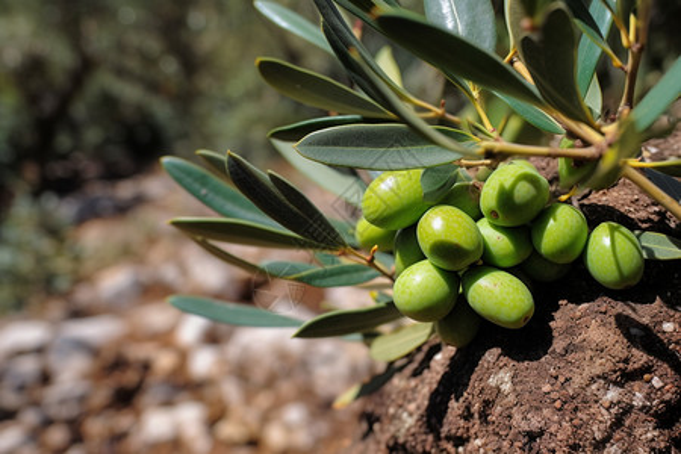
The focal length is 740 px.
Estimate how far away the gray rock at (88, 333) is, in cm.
133.9
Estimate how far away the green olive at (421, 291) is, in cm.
25.3
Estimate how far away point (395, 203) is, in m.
0.259
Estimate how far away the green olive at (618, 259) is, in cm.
24.3
